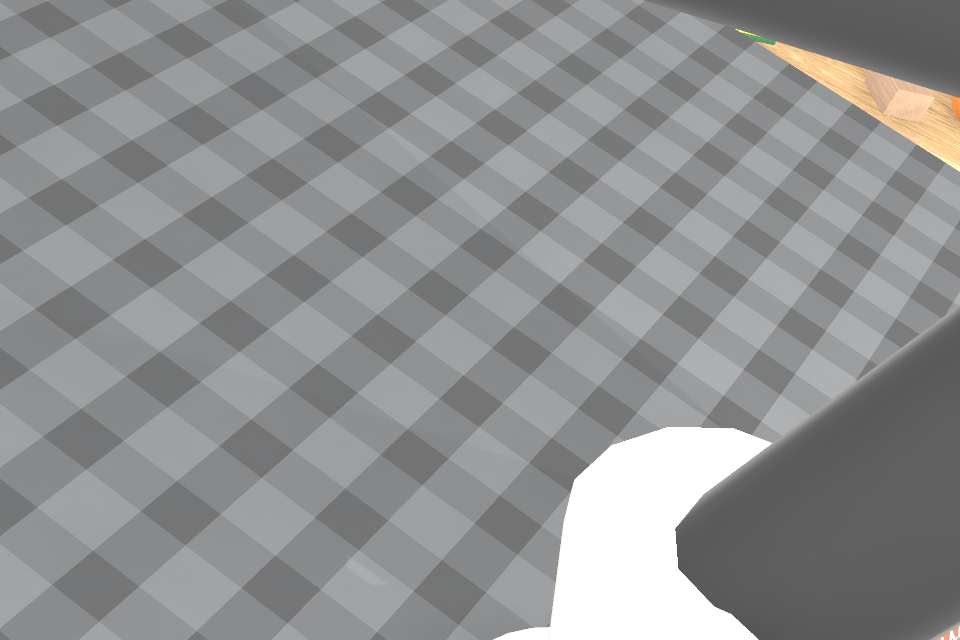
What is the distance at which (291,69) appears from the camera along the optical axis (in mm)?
876

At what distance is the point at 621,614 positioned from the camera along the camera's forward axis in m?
0.479

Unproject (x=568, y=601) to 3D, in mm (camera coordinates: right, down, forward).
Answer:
(28, 89, 507)

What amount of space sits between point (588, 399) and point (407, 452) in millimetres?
109

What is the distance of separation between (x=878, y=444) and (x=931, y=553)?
0.032 meters

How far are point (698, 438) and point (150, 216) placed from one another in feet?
1.078

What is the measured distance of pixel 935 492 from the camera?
1.397ft

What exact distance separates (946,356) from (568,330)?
37.8 centimetres

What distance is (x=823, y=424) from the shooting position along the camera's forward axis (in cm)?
46.0

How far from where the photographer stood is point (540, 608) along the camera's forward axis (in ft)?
2.172

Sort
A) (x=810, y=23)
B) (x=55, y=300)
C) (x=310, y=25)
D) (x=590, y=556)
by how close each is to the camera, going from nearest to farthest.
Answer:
1. (x=810, y=23)
2. (x=590, y=556)
3. (x=55, y=300)
4. (x=310, y=25)

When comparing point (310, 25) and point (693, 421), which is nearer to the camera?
point (693, 421)

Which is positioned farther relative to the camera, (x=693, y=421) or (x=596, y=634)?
(x=693, y=421)

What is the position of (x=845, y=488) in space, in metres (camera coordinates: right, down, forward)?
(0.101, 0.047, 0.444)

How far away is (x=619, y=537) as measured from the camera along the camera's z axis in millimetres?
506

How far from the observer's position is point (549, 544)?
690 mm

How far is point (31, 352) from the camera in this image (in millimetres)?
664

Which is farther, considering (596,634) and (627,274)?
(627,274)

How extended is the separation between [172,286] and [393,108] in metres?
0.212

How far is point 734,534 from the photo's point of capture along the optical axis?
470 mm

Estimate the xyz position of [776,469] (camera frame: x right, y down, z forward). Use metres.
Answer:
(0.087, 0.044, 0.468)

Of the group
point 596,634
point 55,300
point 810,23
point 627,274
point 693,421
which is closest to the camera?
point 810,23

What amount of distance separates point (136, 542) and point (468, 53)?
0.435 m
